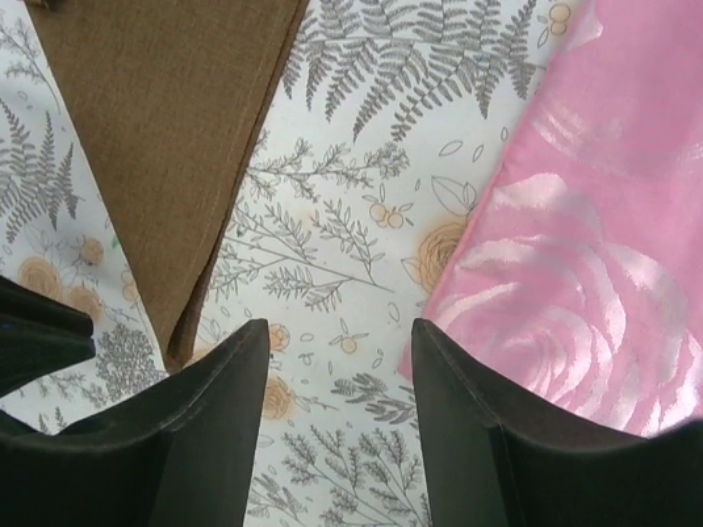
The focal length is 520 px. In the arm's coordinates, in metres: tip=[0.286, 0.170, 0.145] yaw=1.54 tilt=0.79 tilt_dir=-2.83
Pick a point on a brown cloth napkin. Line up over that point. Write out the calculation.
Brown cloth napkin: at (166, 41)
Spot straight below the gripper: (423, 268)
Error right in the picture ~ -0.150 m
Error up in the picture ~ 0.126 m
Picture right, in the arm's axes = (cos(yaw), sin(yaw)) = (cos(1.54), sin(1.54)) = (0.031, 1.000)
Picture up, in the arm's axes = (-sin(yaw), cos(yaw)) = (-1.000, 0.031)
Move = error right * picture right + error up * picture up = -0.150 * (0.031, 1.000) + 0.126 * (-1.000, 0.031) = (-0.131, -0.146) m
New position = tip + move = (0.286, 0.170) + (-0.131, -0.146) = (0.155, 0.024) m
Length of the move = sqrt((-0.131)**2 + (-0.146)**2) = 0.196 m
Already lined up (within 0.02 m)? 0.196 >= 0.02, so no
